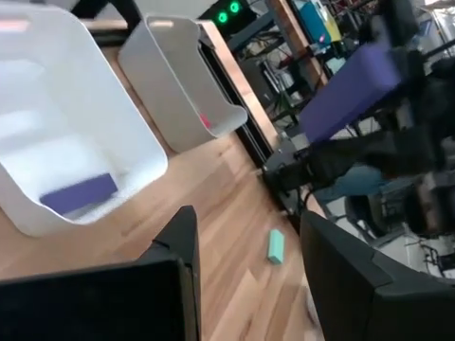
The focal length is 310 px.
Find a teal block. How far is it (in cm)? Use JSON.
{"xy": [276, 236], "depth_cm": 60.2}
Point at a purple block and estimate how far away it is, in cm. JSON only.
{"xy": [366, 79], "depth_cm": 18.4}
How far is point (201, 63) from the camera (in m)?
0.53
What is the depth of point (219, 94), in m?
0.54
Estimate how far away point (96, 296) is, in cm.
4.0
